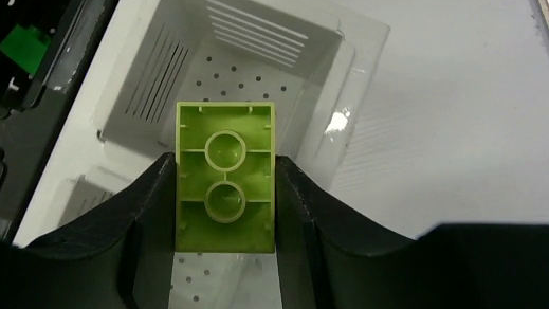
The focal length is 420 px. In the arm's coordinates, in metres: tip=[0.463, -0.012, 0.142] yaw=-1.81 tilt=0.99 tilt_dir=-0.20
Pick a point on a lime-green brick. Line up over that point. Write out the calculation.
Lime-green brick: at (224, 138)
Where the gripper would land: (224, 163)
Gap right in the image: about 0.001 m
Gap up in the image: about 0.008 m
Image right, in the arm's axes = (cos(yaw), sin(yaw)) = (cos(-1.81), sin(-1.81)) = (-0.237, -0.972)
Image up, in the arm's axes = (-sin(yaw), cos(yaw)) = (0.972, -0.237)
Move = gap right * image right + gap up * image up = 0.001 * (-0.237, -0.972) + 0.008 * (0.972, -0.237) = (0.008, -0.003) m
Target = tip + move = (0.463, -0.012) + (0.008, -0.003) = (0.471, -0.015) m
Length of the move = sqrt(0.008^2 + (-0.003)^2) = 0.009 m
Lined up before the move (within 0.02 m)? 0.009 < 0.02, so yes
